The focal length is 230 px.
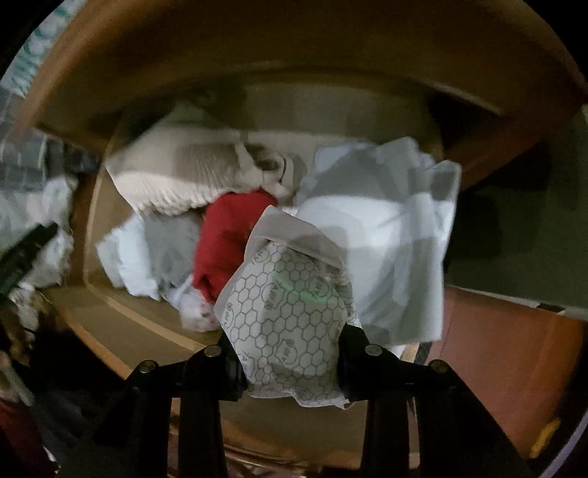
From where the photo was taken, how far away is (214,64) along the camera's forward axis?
91 mm

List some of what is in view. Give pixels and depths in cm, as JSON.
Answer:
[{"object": "cream ribbed bra", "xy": [184, 177], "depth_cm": 18.5}]

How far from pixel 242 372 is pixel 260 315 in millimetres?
25

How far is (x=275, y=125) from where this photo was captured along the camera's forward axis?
0.765 feet

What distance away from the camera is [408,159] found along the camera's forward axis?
13.9 cm

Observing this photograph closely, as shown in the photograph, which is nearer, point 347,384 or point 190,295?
point 347,384

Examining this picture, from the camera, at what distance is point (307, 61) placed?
87 mm

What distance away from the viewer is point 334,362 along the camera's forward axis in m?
0.085

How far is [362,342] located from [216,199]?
17.1cm

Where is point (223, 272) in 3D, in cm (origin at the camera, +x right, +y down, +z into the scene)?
(-5.6, 1.8, 18.0)

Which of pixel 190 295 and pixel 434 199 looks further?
pixel 190 295

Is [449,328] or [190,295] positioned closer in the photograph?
[190,295]

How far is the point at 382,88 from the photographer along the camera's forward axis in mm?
197

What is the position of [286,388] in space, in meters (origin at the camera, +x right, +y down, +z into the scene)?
(-0.002, 0.056, 0.080)

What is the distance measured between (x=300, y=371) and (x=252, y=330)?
0.085 feet

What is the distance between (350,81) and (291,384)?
294 millimetres

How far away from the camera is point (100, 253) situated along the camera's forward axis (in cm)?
21.3

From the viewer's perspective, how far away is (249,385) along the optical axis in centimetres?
8.1
